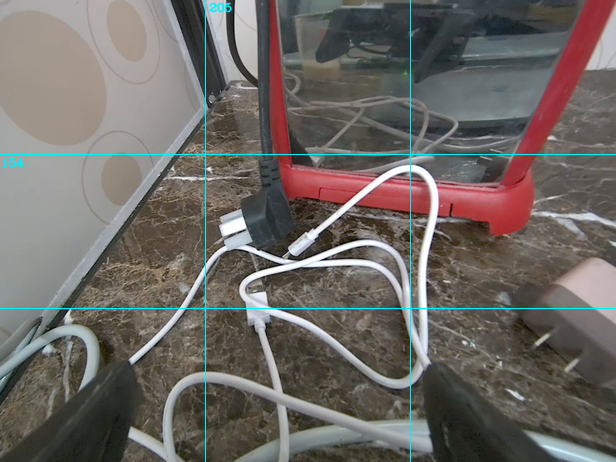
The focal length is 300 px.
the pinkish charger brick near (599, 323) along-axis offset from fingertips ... 3.9 cm
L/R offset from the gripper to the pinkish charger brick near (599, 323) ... 15.2 cm right
